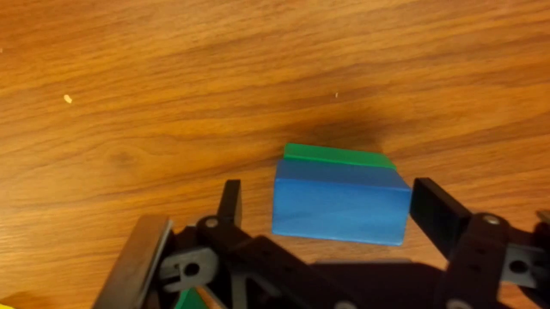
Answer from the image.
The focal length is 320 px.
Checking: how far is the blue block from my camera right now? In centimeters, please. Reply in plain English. Roughly 15.3 centimeters from the viewpoint.
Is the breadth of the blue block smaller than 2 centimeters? no
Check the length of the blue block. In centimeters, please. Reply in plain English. It's 6.4 centimeters long.
